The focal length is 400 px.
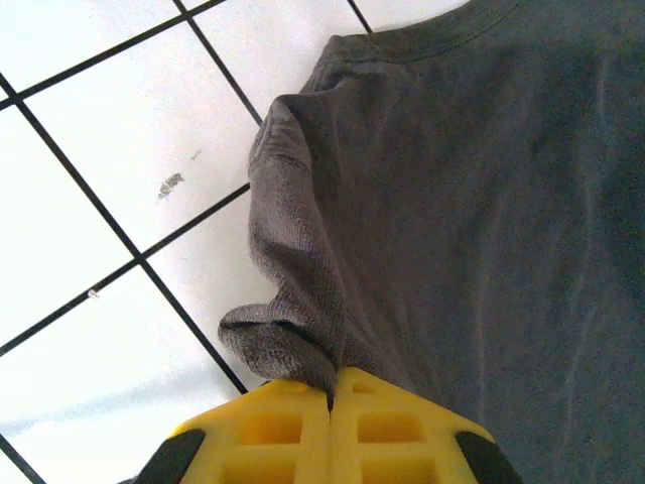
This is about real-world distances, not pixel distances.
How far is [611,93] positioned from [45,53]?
391 mm

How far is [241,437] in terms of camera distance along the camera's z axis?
6.7 cm

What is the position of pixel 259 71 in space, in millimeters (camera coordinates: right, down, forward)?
(-37, -104, 239)

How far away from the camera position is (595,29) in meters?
0.318

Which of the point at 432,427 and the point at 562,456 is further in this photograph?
the point at 562,456

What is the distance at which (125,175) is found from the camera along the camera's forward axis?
213mm

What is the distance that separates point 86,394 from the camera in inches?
7.91

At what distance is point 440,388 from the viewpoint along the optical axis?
0.838 feet

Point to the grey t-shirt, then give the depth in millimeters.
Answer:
(443,202), 267 millimeters

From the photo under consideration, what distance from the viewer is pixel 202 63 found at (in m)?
0.228

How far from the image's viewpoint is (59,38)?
206 mm

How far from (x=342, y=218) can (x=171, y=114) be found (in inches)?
4.44

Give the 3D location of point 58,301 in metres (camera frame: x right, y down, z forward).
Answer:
(-0.132, 0.029, 0.199)

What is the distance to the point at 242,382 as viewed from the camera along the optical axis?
0.226 metres

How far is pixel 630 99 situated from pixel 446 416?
1.215 feet

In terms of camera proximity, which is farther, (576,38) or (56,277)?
(576,38)

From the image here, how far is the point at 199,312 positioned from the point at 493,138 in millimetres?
230

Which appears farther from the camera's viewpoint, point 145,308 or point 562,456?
point 562,456
